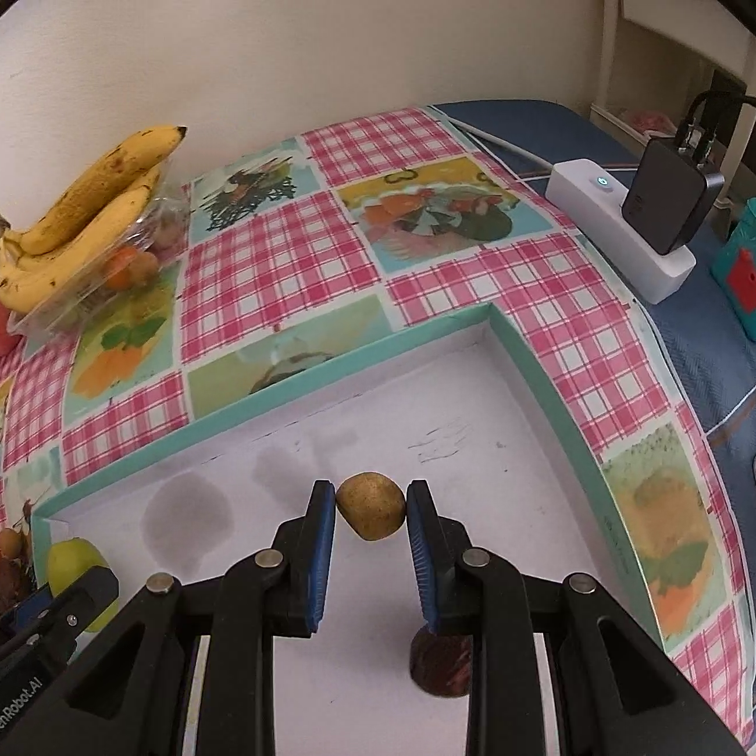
Q1. which way does the power strip located at 619,233 need to move to get to the small brown kiwi located at 371,505? left or right?
A1. left

Q2. Horizontal position check: is the dark avocado located at 441,663 right or left of the power strip located at 619,233 in the image?
A2. left

Q3. Is the small brown kiwi located at 371,505 under 5.5 cm across? Yes or no?
A3. yes

Q4. Considering only the vertical axis of the image, is the small brown kiwi located at 371,505 down or up from the dark avocado located at 441,663?
A4. up

Q5. To put the power strip located at 619,233 at the dark avocado located at 441,663, which way in the frame must it move? Answer with up or down.
A5. down

Q6. Along the camera's depth axis, is the dark avocado located at 441,663 farther or closer than the power strip located at 619,233?
A6. closer

